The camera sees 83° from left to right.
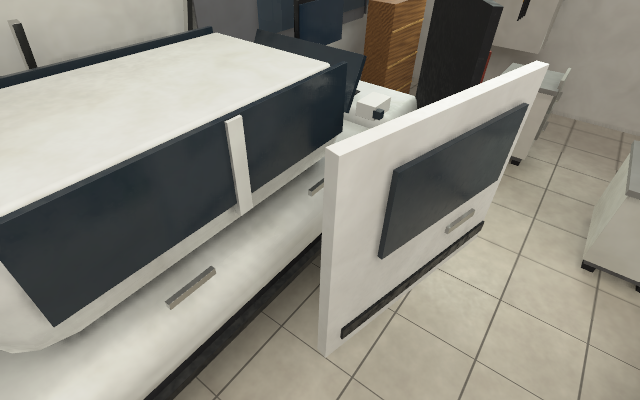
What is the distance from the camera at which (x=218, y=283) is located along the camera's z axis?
76.48 inches

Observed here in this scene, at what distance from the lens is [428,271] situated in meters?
2.335

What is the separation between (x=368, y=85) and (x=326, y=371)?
2.747m

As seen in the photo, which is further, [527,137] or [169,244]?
[527,137]

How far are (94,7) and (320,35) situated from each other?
169.7 centimetres

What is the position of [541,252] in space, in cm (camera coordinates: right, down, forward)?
(196.9, 46.7, 321.2)

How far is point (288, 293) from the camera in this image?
280.5cm

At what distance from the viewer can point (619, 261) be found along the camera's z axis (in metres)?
2.834

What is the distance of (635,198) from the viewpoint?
8.389 feet

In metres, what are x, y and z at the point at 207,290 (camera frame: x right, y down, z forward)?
(-0.591, 0.475, 1.898)

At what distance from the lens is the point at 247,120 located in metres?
1.710

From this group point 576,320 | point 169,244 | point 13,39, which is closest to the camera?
point 169,244

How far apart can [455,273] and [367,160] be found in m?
2.113

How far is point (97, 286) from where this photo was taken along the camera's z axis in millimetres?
1400

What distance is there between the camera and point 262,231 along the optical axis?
2210 millimetres

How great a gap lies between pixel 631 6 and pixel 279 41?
446.6 cm

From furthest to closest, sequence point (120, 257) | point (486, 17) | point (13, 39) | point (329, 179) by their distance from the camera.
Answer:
point (13, 39), point (486, 17), point (120, 257), point (329, 179)

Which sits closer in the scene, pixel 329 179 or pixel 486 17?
pixel 329 179

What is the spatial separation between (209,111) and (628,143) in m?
5.558

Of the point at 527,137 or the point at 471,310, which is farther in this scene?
the point at 527,137

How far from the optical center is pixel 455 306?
275.2cm

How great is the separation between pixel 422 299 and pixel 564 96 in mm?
4324

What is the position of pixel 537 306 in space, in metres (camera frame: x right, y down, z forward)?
(1.668, 0.817, 2.770)
